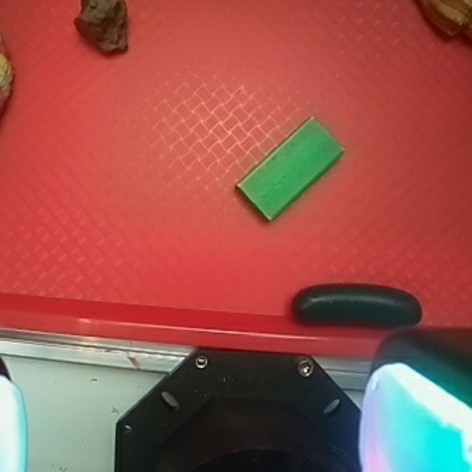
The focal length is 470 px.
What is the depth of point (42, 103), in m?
0.301
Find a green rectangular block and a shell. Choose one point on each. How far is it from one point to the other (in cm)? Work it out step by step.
Green rectangular block: pixel (303, 157), depth ≈ 28.8 cm
Shell: pixel (465, 9), depth ≈ 28.7 cm
Offset across the image ≈ 14.5 cm
Depth offset = 28.8 - 28.7 = 0.1 cm
Distance = sqrt(offset across the image^2 + depth offset^2) = sqrt(14.5^2 + 0.1^2) = 14.5 cm
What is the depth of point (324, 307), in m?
0.271
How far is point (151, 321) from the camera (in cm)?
27.7
